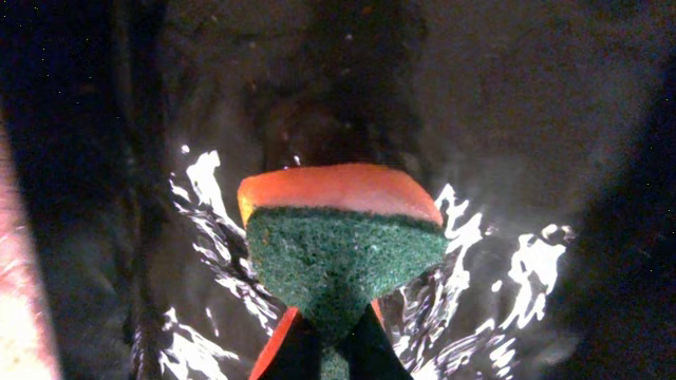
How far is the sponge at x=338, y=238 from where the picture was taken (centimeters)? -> 8
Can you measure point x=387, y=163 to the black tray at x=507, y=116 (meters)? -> 0.04
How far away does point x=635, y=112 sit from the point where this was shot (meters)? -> 0.10
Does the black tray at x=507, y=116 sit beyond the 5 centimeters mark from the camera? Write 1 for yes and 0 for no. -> 1
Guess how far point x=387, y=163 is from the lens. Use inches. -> 4
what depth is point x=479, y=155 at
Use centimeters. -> 11
